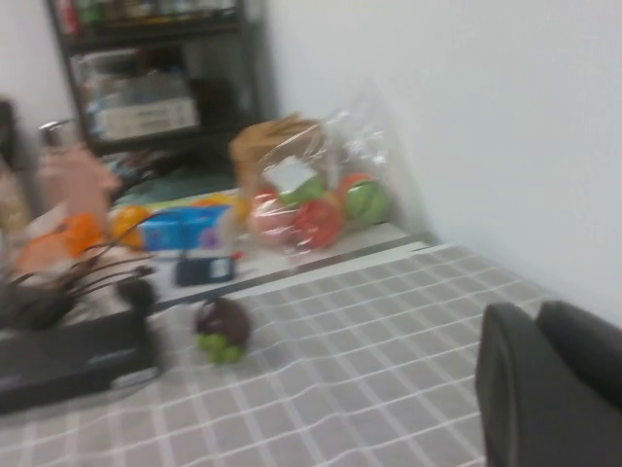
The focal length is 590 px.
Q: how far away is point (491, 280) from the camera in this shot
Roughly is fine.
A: Approximately 80 cm.
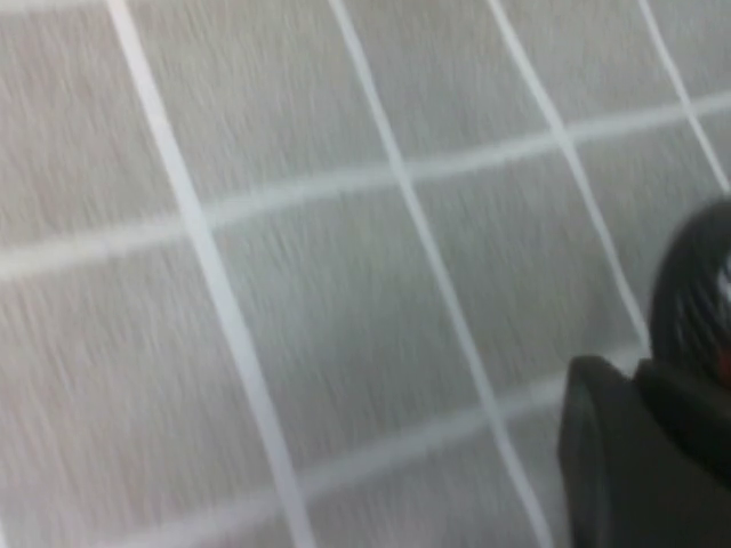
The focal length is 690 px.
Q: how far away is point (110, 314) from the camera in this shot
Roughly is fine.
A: Approximately 11 cm.
